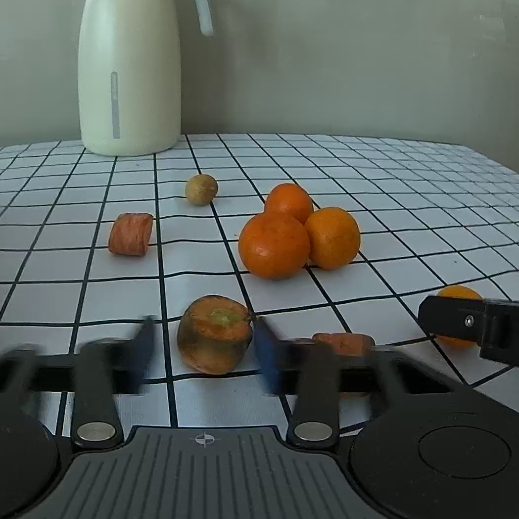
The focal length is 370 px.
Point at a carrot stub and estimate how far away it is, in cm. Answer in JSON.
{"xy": [214, 334], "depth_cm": 13.6}
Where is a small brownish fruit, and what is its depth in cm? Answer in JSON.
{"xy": [201, 189], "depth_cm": 30.0}
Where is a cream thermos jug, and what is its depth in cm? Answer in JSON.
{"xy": [130, 52], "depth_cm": 37.4}
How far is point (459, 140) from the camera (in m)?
0.623
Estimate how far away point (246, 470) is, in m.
0.052
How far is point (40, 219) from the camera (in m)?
0.285
